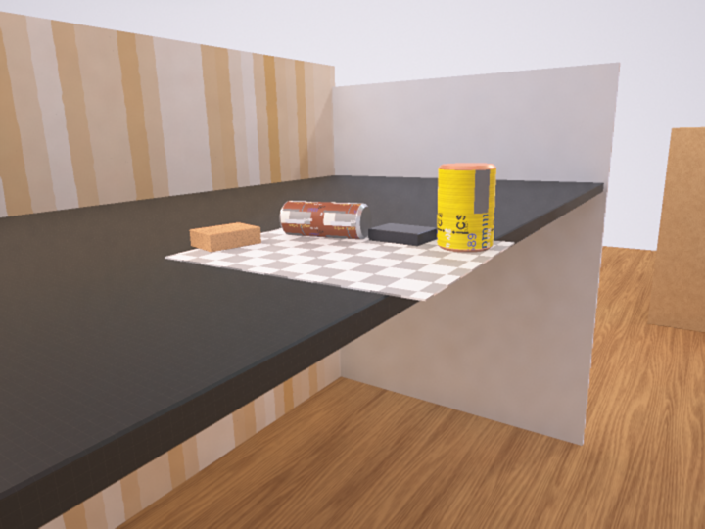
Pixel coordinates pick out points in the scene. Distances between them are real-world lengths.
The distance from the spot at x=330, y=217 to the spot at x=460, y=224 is 0.20 m.
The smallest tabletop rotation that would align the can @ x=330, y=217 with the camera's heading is 66 deg.
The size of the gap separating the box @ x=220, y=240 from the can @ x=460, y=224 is 0.25 m.
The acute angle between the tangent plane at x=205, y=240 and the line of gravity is 1 deg.
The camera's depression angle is 14 deg.
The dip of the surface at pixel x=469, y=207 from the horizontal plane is 90 deg.
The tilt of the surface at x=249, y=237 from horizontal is 90 deg.
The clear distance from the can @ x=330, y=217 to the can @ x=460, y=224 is 0.11 m.
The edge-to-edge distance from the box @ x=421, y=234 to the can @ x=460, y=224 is 0.02 m.
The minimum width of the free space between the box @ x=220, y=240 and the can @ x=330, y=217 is 0.05 m.
